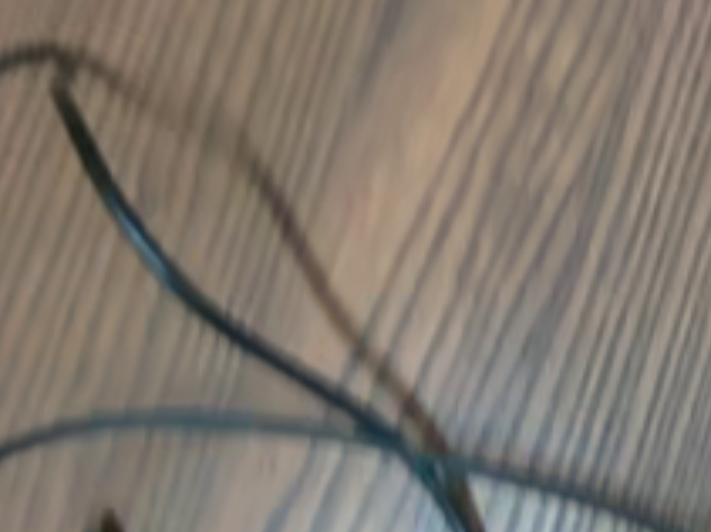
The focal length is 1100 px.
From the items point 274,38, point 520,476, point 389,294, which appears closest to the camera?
point 520,476

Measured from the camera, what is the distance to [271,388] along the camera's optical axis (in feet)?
0.99

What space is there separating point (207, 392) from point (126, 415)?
0.03 m

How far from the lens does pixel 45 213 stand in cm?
35.1

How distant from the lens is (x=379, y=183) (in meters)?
0.31

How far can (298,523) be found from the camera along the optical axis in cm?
28.9

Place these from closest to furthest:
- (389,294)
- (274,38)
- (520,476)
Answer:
(520,476) < (389,294) < (274,38)

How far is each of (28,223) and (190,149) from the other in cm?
6.1

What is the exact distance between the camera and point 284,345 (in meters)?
0.30

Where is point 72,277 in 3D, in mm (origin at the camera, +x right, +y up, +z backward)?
(-86, -4, -340)

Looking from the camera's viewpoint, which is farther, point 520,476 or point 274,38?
point 274,38

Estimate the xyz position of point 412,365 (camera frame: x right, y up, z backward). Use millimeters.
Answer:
(15, -26, -288)

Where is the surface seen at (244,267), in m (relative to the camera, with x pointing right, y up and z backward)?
(-0.031, -0.001, -0.317)

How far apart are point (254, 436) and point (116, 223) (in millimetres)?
83

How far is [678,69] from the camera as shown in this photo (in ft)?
0.92

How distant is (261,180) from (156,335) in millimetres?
54

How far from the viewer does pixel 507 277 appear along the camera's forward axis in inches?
11.18

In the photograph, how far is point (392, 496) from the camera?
0.921 ft

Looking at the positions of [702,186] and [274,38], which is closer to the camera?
[702,186]

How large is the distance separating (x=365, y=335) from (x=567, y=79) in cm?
8.6

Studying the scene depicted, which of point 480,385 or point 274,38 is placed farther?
point 274,38

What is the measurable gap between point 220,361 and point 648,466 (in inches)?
4.85

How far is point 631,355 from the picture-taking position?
0.27 metres
